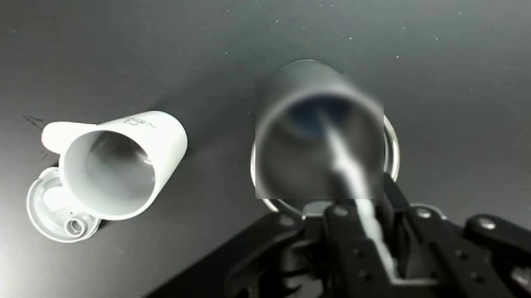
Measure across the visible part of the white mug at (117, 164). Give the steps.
Actual size ~ 8.7 cm
Opposite edges: (112, 120), (124, 219)
Apparent size = sqrt((124 - 112)**2 + (219 - 120)**2) = 100 px
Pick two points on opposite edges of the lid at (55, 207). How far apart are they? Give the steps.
Actual size ~ 8.7 cm
Opposite edges: (34, 182), (81, 239)
Apparent size = sqrt((81 - 34)**2 + (239 - 182)**2) = 74 px
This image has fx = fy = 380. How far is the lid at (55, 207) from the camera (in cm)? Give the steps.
Distance = focal length * actual size / apparent size = 380 * 8.7 / 74 = 44.7 cm
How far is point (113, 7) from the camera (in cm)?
40.5
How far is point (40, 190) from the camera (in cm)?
45.4
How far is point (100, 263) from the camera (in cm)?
49.4
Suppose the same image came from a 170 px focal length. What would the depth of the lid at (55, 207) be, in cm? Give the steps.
Distance = focal length * actual size / apparent size = 170 * 8.7 / 74 = 20.0 cm
